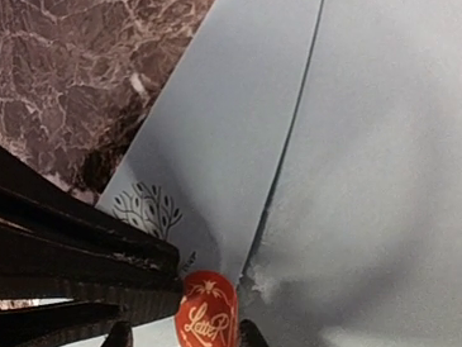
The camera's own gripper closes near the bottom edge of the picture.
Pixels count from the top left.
What's the horizontal offset of the small orange-red round sticker at (x=206, y=317) from the tool tip in this view?
Answer: 6 millimetres to the right.
In this image, is the envelope at (x=366, y=143) less than 90 millimetres from the tips of the fingers?
Answer: Yes.
The small orange-red round sticker at (x=206, y=317) is how far from the camera?
Answer: ~100 millimetres.
